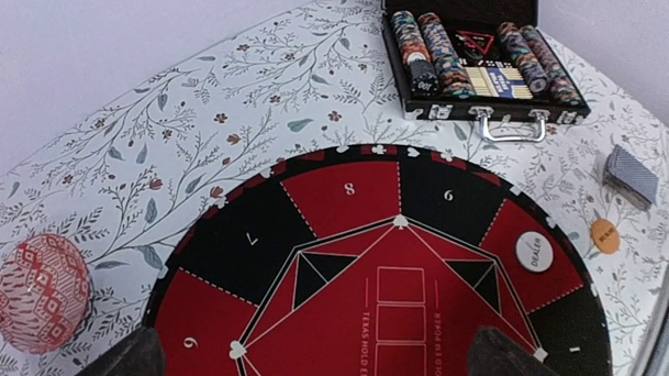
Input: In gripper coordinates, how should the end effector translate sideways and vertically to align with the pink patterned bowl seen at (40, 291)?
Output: left by 282 mm, then down by 160 mm
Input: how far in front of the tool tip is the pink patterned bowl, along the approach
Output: 149 mm
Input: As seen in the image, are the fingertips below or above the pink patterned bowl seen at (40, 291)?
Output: below
